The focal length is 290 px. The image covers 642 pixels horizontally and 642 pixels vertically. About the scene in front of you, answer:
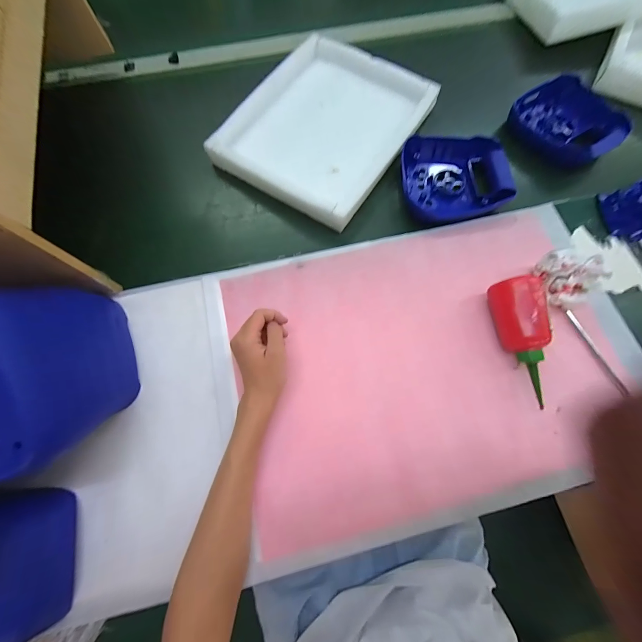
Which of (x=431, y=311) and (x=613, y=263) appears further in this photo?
(x=613, y=263)

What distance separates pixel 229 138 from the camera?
51.5cm

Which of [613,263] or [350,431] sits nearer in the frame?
[350,431]

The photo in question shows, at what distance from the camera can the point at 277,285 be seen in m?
0.442

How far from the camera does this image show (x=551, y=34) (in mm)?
588

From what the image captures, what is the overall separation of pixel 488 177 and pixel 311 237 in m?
0.335

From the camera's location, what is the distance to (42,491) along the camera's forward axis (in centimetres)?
32.6

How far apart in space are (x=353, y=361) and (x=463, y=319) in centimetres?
17.2

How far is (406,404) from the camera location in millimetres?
385

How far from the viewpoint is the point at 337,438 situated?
14.68 inches

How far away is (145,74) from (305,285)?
23.35 inches

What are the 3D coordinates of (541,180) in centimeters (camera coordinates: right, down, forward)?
(41.9, -26.8, 54.6)

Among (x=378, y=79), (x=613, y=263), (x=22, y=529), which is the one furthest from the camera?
(x=378, y=79)

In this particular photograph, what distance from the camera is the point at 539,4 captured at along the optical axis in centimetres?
58.4

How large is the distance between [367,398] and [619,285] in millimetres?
447

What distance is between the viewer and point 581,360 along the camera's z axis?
0.417 m

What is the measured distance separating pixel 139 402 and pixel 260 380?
18.9 centimetres

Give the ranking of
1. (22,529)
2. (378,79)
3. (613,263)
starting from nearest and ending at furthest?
(22,529) < (613,263) < (378,79)

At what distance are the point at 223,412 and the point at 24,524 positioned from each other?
22.0cm

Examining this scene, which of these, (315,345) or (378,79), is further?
(378,79)

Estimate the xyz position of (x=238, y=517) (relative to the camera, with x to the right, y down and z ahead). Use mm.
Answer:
(-91, 217, 316)

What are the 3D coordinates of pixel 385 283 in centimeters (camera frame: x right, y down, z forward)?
(9.8, -5.7, 43.8)

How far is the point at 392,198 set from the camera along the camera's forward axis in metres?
0.509
